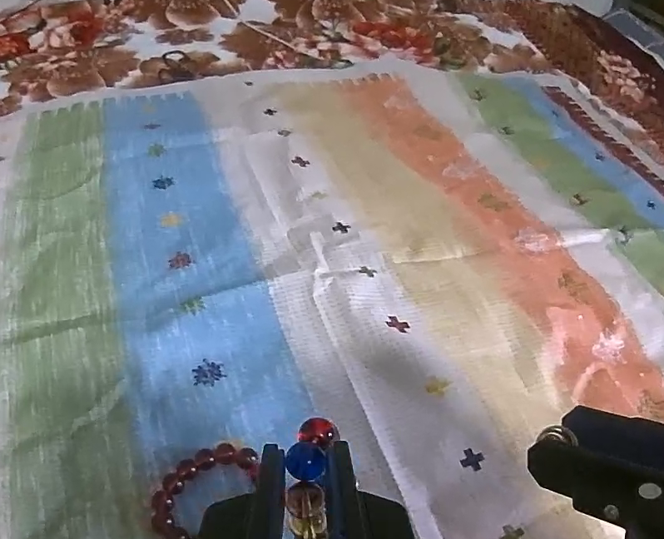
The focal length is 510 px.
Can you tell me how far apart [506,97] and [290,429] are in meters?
0.658

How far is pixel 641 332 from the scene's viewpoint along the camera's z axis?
0.415 metres

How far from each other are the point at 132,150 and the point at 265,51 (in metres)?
0.326

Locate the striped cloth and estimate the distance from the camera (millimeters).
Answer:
(60, 254), 399 millimeters

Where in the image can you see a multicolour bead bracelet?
(306, 461)

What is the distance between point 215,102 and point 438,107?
303 mm

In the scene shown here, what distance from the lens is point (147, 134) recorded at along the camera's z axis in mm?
549

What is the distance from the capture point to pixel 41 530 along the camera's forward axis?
230 millimetres

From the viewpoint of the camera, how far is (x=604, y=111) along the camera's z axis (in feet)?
2.787

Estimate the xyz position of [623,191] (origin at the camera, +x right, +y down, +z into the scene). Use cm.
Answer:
(39.9, -11.8, 61.8)

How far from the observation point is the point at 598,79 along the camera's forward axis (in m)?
0.913

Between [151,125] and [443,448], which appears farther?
[151,125]

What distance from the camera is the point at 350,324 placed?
37.1 centimetres

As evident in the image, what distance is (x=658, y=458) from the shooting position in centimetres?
12.9

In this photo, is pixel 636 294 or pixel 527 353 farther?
pixel 636 294

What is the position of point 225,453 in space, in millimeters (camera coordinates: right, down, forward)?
(-64, 111, 290)

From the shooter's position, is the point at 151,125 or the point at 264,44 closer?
the point at 151,125

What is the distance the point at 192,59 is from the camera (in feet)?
2.330

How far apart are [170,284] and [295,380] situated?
0.434ft
